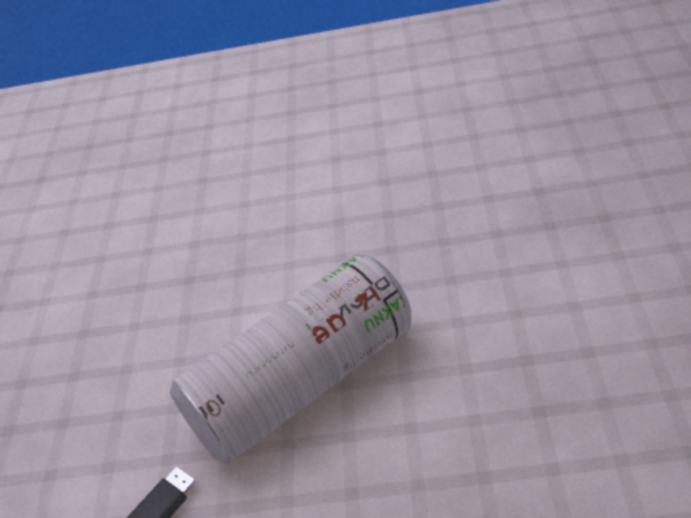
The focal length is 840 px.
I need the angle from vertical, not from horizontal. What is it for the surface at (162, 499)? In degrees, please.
89

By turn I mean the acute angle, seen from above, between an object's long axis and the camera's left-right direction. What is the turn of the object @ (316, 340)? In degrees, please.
38

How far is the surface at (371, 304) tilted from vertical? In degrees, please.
47

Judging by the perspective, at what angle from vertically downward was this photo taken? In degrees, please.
45

